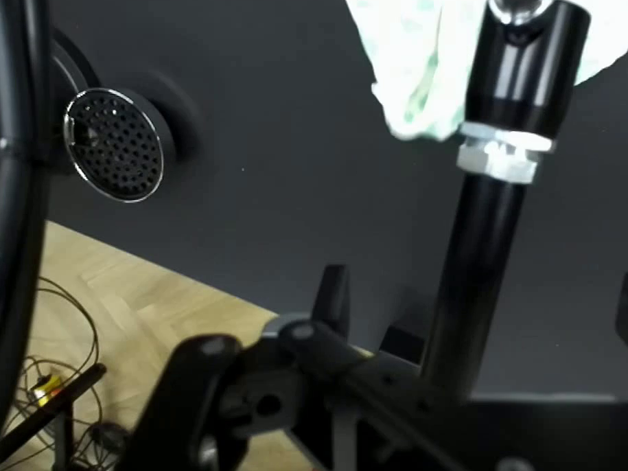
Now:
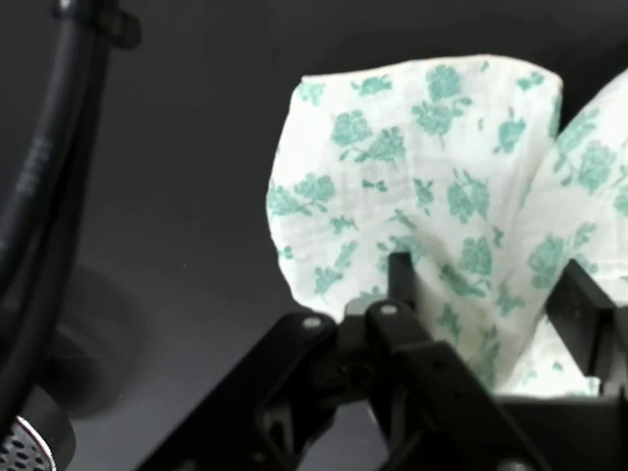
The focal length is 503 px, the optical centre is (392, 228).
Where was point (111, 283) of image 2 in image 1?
[197, 41]
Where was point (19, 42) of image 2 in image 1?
out of view
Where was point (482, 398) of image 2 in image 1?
on the gripper
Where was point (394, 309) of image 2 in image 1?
on the gripper
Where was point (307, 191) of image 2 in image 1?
out of view
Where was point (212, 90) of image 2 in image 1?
out of view
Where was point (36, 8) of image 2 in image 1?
out of view
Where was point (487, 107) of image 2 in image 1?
out of view
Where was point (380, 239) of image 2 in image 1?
out of view
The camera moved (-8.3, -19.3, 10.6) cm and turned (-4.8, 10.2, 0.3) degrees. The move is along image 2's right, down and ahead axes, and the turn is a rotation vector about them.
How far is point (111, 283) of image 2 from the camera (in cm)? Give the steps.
In image 1: (197, 41)
Lens distortion: small
With the camera's turn undone = (197, 41) rotated by (4.8, -10.2, -0.3) degrees = (74, -28)
Parallax in y = -28 - 283 = -311 px
Pixels from centre = -28 - 228 = -256 px
Depth = (focal length * move down - pixels from centre * move ahead) / parallax = (503 * (-19.3) - (-256) * 10.6) / (-311) = (-9707.9 - (-2713.6)) / (-311) = -6994.3 / (-311) = 22.5 cm
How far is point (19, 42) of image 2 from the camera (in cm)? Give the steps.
In image 1: out of view, so can't triangulate
Depth by eye ≈ 17.8 cm
